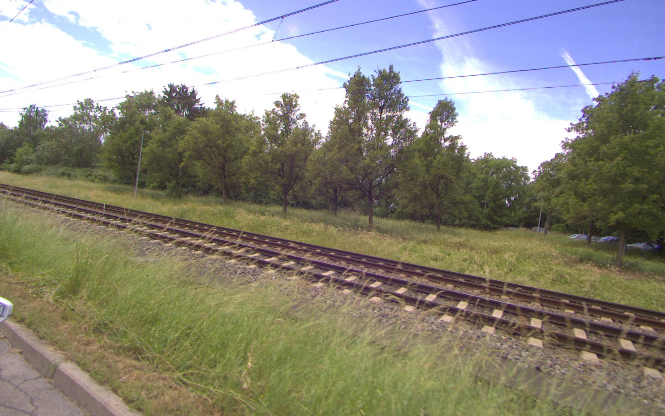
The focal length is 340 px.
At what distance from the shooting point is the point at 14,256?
561 centimetres

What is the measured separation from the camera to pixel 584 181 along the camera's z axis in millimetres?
17805

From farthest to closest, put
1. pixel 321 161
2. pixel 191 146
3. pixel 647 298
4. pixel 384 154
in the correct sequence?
pixel 191 146 → pixel 321 161 → pixel 384 154 → pixel 647 298

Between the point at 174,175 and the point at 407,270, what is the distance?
1233 inches

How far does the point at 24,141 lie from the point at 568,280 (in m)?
86.9

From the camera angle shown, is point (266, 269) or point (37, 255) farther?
point (266, 269)

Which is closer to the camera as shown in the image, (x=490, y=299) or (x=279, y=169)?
(x=490, y=299)

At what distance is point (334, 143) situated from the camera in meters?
22.8

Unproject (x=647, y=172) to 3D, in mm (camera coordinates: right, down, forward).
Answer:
(14258, -1946, 15563)

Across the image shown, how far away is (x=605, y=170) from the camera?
630 inches

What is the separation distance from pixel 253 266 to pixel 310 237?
413 inches

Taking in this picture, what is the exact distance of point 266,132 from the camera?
82.6 feet

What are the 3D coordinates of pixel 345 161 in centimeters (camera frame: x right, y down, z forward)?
(74, -357, 2259)

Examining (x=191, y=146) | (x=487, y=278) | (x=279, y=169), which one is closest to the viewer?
(x=487, y=278)

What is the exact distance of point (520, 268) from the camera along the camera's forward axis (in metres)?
13.3

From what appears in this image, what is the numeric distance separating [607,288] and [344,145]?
15.2 m

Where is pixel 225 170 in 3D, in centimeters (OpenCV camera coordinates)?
(-992, -415, 3116)

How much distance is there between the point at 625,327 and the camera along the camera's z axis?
6.58 metres

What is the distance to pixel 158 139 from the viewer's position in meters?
32.9

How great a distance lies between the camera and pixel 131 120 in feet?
124

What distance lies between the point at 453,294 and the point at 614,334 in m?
2.73

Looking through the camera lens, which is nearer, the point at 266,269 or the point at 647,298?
the point at 266,269

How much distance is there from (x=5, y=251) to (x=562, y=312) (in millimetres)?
10477
